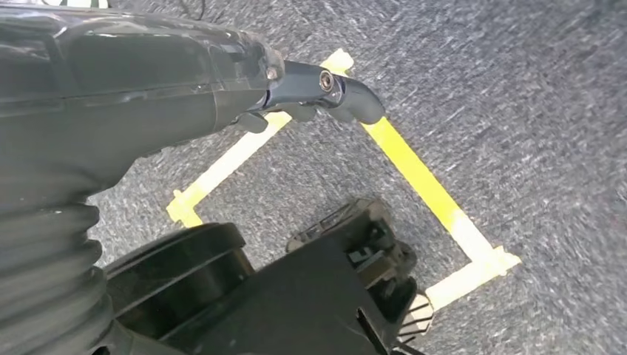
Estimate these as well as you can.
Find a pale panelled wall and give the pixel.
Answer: I don't see a pale panelled wall.
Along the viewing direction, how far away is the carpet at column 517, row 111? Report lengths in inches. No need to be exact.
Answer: Approx. 18 inches
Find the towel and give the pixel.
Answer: I can't spot any towel.
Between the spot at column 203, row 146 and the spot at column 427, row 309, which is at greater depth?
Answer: The spot at column 203, row 146
